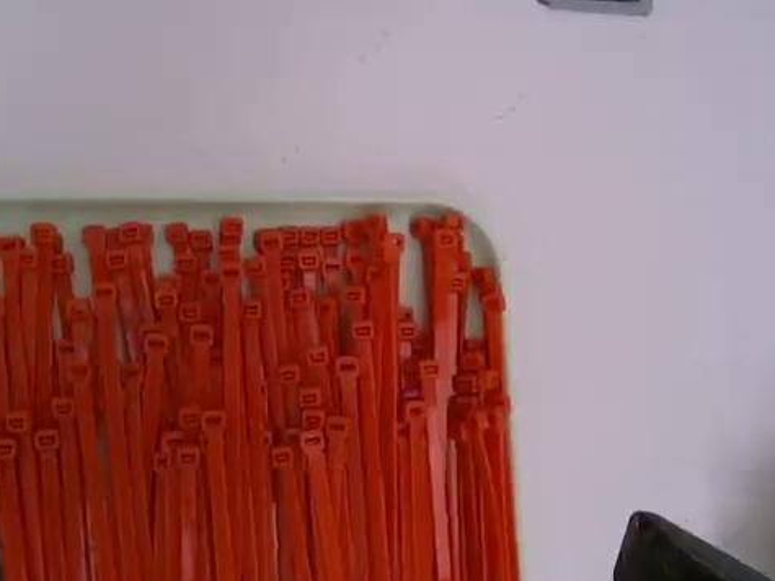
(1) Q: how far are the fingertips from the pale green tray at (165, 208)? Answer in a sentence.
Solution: The pale green tray at (165, 208) is located 7.8 inches from the end effector's fingertips.
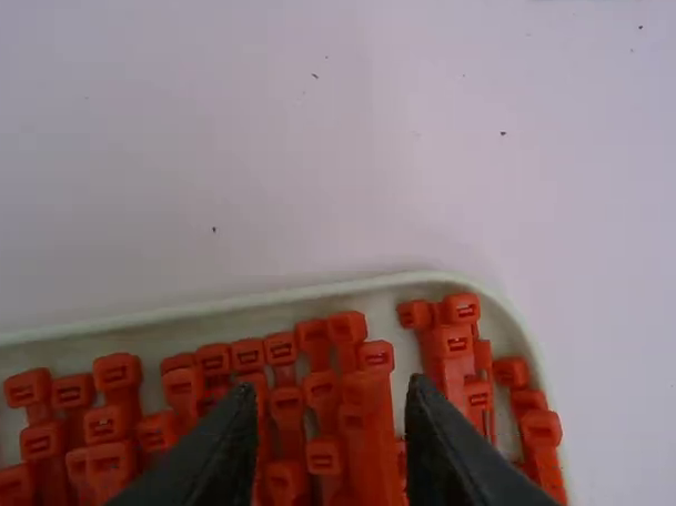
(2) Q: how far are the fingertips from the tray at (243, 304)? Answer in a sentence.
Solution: The tray at (243, 304) is located 1.6 inches from the end effector's fingertips.
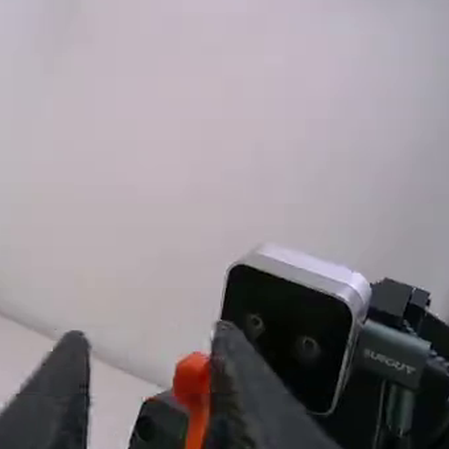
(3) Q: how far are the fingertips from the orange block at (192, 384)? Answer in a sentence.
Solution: The orange block at (192, 384) is located 0.4 inches from the end effector's fingertips.
